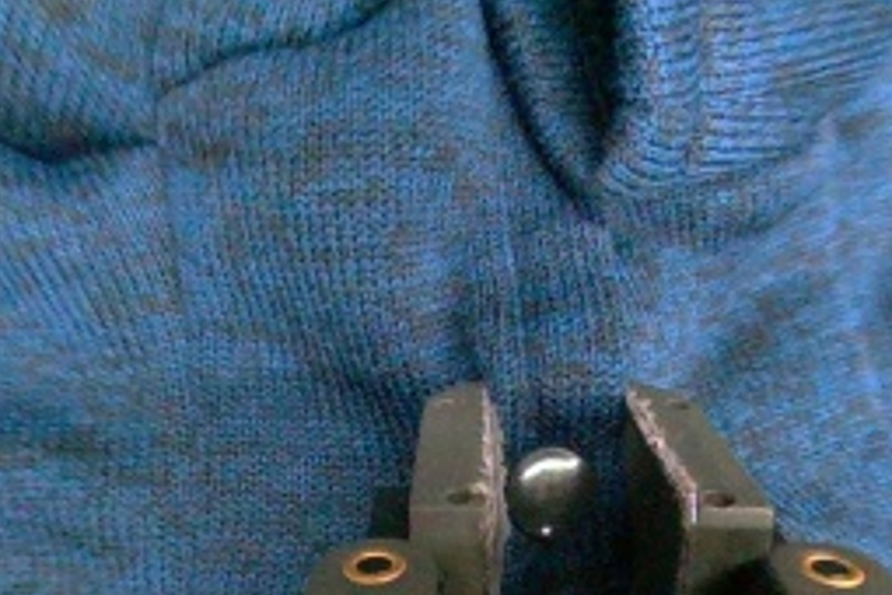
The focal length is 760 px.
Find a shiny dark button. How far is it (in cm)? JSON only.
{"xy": [547, 495], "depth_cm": 9.8}
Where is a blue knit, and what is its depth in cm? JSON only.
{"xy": [278, 243], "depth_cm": 10.1}
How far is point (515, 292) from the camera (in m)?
0.108
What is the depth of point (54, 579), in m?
0.098
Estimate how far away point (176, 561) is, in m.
0.099
